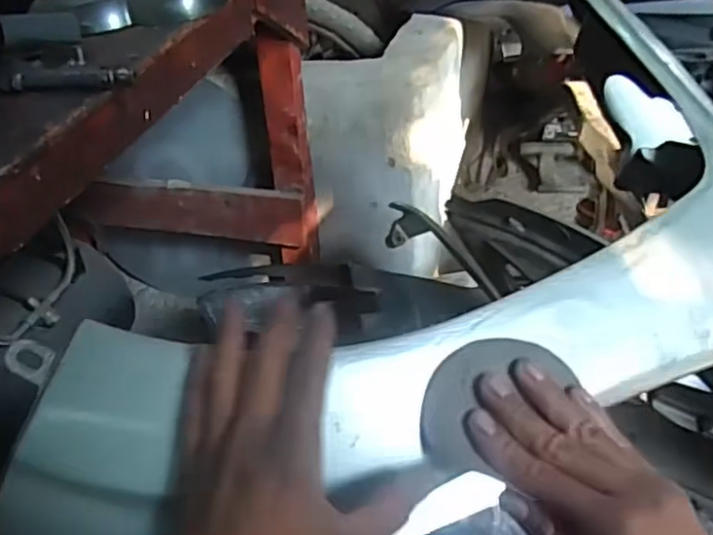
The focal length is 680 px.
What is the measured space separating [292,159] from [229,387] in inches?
28.08

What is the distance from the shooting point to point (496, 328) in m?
0.394

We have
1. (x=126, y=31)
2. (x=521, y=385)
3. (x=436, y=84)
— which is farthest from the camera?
(x=436, y=84)

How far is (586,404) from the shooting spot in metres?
0.385

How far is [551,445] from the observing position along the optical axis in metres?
0.356

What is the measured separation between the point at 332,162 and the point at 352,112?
0.308ft

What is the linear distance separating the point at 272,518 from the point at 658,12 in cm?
109.0

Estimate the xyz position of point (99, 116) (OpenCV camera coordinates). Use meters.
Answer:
(-0.188, -0.111, 0.479)

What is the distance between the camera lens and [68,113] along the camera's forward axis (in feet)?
1.488

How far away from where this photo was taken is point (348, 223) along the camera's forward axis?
1.114 meters

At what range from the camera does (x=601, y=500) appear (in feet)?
1.086

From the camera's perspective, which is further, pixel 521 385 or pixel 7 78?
pixel 7 78

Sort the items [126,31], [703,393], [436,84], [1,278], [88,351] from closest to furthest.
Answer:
[88,351] < [126,31] < [703,393] < [1,278] < [436,84]

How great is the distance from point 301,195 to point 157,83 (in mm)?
469

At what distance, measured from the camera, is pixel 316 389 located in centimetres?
32.7

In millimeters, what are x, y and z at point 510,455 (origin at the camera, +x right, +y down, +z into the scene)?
(77, 96, 360)

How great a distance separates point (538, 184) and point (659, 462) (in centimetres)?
93.4

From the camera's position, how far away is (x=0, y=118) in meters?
0.442

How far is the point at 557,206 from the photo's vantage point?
1541mm

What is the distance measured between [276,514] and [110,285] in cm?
79.8

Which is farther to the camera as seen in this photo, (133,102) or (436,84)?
(436,84)

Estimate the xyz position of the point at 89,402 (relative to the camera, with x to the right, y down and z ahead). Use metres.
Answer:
(-0.140, 0.070, 0.340)

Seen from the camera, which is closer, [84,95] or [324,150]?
[84,95]
